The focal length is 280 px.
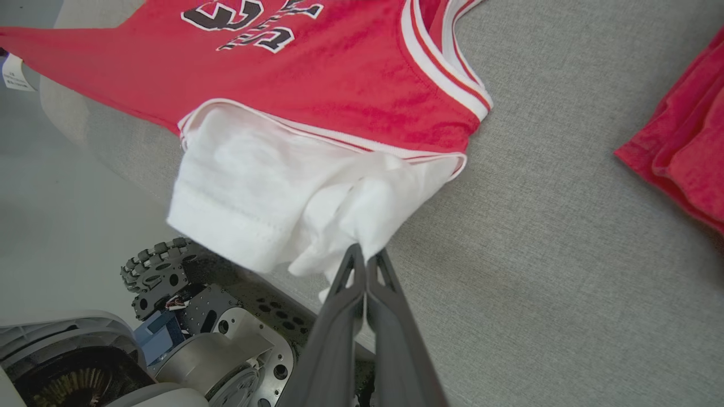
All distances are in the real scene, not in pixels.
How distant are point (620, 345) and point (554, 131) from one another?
6.05 inches

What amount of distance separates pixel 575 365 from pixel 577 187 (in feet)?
0.404

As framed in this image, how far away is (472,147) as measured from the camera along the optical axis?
21.8 centimetres

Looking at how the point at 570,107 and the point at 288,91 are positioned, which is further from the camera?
the point at 288,91

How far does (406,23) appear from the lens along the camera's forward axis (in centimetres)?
22.2

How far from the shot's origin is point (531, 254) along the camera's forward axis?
0.199 metres

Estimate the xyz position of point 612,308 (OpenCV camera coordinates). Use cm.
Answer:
(16.8, 5.5, 18.1)

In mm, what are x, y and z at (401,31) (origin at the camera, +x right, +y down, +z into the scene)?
(33, -158, 223)

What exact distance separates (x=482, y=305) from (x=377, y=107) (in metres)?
0.174

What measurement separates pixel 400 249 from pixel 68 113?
54.9 cm

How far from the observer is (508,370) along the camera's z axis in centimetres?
19.7

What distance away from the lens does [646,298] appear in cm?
17.6

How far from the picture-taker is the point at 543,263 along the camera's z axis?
7.74 inches

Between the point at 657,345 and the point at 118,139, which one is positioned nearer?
the point at 657,345

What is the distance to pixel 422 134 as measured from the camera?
216mm

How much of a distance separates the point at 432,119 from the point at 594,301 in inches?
6.77

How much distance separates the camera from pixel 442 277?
216mm

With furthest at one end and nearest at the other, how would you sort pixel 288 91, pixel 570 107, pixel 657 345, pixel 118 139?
1. pixel 118 139
2. pixel 288 91
3. pixel 570 107
4. pixel 657 345

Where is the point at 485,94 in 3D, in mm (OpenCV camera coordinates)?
(94, -100, 210)

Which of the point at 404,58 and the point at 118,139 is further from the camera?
the point at 118,139

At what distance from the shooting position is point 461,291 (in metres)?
0.211

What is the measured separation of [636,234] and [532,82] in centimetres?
13.2

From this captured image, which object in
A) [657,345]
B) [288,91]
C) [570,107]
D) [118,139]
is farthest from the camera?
[118,139]
